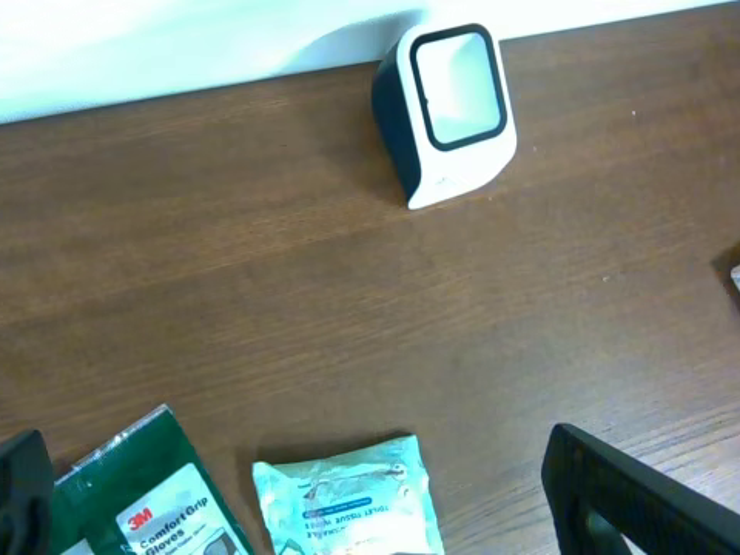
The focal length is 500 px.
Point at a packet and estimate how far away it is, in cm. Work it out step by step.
Position in the image: (346, 503)
Opposite edges: (266, 523), (430, 494)
Size in the image = sqrt((430 - 266)**2 + (523 - 494)**2) = 167 px
True size ~ 12.1 cm
Distance from the camera = focal length * true size / size in the image = 500 * 12.1 / 167 = 36.2 cm
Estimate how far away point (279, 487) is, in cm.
34.3
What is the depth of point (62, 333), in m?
0.357
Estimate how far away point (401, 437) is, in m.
0.389
